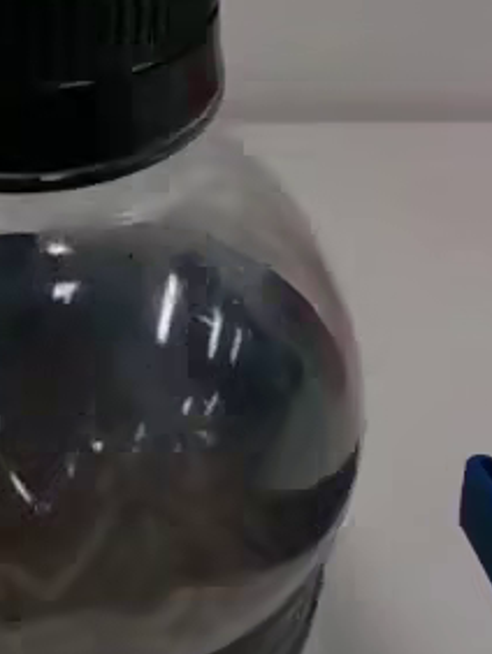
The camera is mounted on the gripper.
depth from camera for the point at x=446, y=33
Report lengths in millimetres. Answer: Roughly 352 millimetres.
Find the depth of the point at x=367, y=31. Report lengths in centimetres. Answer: Roughly 34.7 centimetres.
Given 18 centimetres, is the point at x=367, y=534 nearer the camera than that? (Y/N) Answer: N.
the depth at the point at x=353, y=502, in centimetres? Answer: Roughly 24.5 centimetres.
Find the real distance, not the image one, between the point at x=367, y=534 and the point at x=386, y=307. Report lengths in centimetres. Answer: Roughly 8.4 centimetres.
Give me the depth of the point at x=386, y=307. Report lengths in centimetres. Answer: Roughly 29.8 centimetres.
